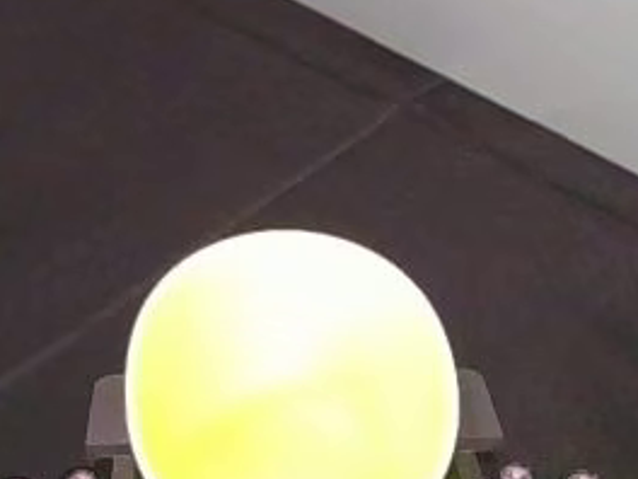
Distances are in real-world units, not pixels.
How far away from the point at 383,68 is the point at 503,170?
0.346 feet

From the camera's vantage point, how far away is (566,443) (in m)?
0.384

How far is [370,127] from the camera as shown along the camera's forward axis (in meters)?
0.521

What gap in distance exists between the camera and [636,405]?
0.398 m

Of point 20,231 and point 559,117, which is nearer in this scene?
point 20,231

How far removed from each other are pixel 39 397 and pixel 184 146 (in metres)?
0.168

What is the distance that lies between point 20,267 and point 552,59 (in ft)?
1.797

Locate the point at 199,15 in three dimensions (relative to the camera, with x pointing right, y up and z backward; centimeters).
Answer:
(-7.7, 14.3, -59.5)

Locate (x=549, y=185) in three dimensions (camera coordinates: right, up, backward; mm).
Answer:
(115, 29, -492)

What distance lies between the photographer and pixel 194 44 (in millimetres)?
571

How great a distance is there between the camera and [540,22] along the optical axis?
2.682ft

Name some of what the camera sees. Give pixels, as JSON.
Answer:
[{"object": "yellow-green cup", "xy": [291, 422]}]

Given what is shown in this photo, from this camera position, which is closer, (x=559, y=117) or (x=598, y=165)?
(x=598, y=165)

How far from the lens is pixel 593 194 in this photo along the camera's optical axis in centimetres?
48.9

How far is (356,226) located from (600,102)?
1.408 ft

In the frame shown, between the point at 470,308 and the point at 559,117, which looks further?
the point at 559,117

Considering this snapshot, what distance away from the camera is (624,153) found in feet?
2.718

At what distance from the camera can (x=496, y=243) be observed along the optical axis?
0.461 metres
